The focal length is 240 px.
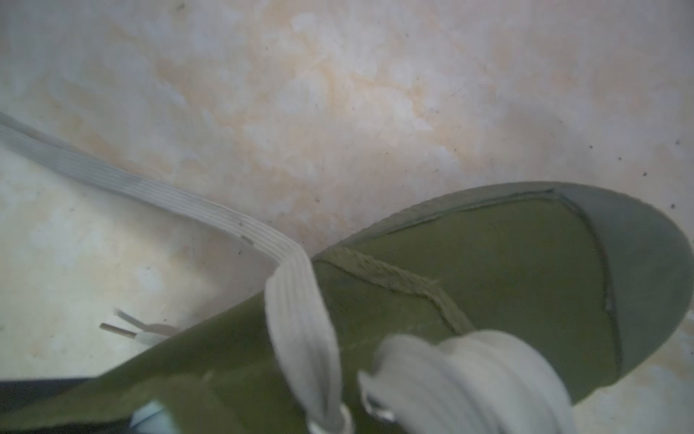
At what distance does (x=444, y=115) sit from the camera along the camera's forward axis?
13.3cm

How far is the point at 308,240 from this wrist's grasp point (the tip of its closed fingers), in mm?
62

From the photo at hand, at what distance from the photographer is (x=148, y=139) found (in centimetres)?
13.3

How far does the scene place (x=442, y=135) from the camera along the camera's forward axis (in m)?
0.134

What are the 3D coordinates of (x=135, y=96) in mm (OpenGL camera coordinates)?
(-114, 67, -133)

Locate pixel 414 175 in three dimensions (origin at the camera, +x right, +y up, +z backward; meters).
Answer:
(0.039, 0.027, -0.134)

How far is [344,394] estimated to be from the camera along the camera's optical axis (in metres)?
0.075

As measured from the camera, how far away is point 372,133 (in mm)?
134

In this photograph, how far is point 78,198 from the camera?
0.438ft

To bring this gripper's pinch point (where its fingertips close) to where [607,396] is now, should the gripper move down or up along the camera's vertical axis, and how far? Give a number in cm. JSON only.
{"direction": "down", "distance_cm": 3.9}

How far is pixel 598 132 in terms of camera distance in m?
0.134

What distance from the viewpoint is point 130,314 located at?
135 mm

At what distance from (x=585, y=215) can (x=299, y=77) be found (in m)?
0.143

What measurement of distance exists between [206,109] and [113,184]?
6.4cm

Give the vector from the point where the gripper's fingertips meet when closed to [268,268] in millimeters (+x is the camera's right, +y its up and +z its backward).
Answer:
(-42, 29, -40)

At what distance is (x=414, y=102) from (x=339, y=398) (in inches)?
5.22

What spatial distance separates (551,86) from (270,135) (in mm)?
156

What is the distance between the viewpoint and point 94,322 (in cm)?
13.5

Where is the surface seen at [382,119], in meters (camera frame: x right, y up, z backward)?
(0.022, 0.055, -0.134)

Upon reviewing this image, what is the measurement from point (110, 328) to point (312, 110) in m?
0.160

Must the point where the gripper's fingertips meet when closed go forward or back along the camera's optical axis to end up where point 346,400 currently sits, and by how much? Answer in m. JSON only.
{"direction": "back", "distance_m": 0.022}
